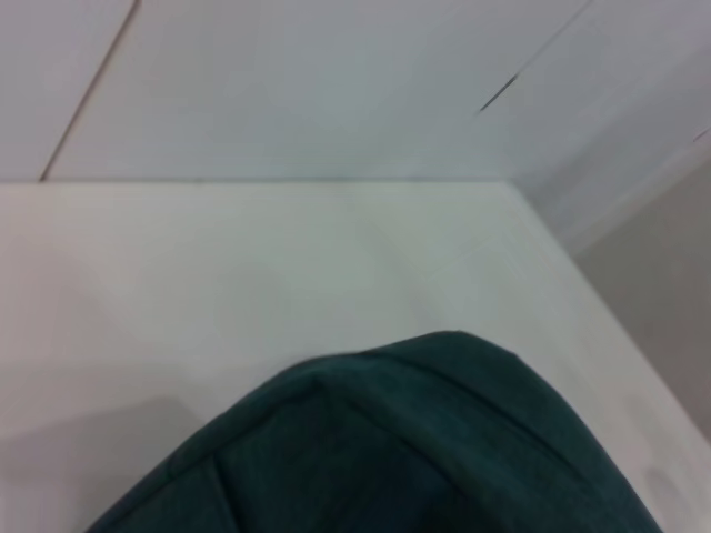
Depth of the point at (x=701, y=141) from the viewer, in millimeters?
About 1270 mm

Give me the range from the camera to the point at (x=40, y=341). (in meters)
About 0.346 m

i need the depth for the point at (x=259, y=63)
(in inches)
About 16.2 in

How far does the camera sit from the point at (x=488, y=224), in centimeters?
About 77.3 cm

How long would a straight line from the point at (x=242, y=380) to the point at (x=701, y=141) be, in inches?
About 45.7 in

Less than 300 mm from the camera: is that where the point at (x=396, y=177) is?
No

